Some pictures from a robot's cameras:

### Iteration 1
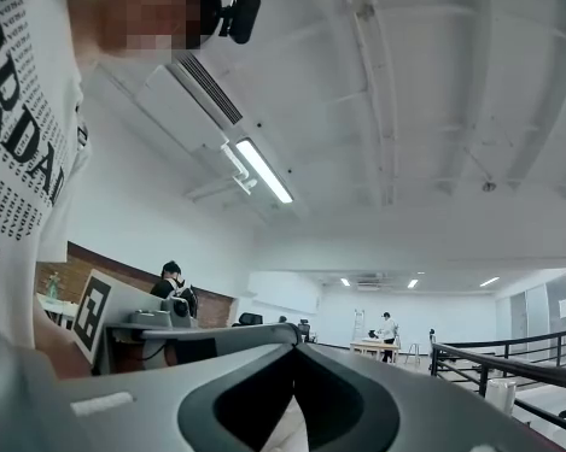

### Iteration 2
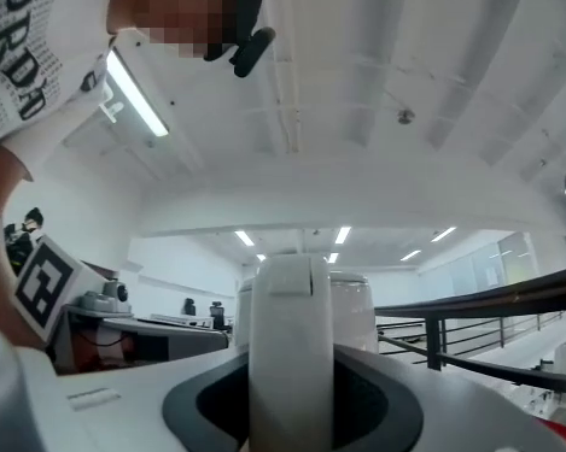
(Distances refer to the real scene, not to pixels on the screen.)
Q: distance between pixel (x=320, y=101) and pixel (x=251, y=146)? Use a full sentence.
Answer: The segment joining pixel (x=320, y=101) and pixel (x=251, y=146) has a length of 1.23 m.
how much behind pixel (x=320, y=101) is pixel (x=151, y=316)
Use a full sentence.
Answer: Measured from the camera, pixel (x=151, y=316) sits behind pixel (x=320, y=101) by 0.77 m.
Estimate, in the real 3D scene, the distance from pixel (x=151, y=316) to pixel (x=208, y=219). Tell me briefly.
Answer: distance from pixel (x=151, y=316) to pixel (x=208, y=219) is roughly 2.49 m
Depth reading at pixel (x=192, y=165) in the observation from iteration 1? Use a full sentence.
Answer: The distance from the camera to pixel (x=192, y=165) in the observation from iteration 1 is 2.67 m.
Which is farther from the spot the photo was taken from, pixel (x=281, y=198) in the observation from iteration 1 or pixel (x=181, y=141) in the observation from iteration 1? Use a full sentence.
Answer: Between pixel (x=281, y=198) in the observation from iteration 1 and pixel (x=181, y=141) in the observation from iteration 1, the one lying at greater depth is pixel (x=281, y=198) in the observation from iteration 1.
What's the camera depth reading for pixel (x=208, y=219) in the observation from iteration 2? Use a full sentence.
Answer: The estimated depth of pixel (x=208, y=219) in the observation from iteration 2 from the camera is 2.62 m.
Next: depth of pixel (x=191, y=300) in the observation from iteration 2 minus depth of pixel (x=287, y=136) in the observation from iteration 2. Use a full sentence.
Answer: From the camera, pixel (x=191, y=300) in the observation from iteration 2 is more distant than pixel (x=287, y=136) in the observation from iteration 2 by 1.68 m.
